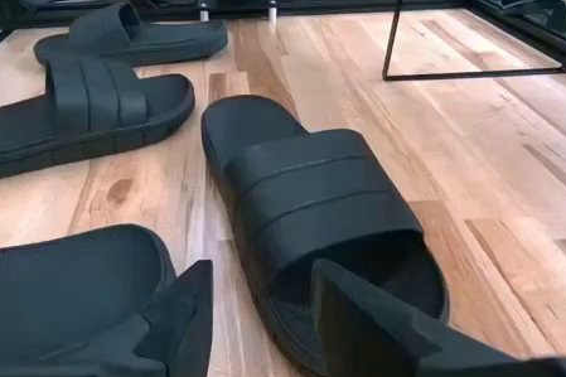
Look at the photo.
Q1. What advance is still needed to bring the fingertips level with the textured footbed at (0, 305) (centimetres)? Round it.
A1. 8

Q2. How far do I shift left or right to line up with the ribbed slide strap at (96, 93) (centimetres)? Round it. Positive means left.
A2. 12

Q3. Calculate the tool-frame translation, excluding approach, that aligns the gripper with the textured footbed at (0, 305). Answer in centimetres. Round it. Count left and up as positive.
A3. 13, -6

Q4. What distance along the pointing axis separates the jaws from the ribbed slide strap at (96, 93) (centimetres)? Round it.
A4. 25

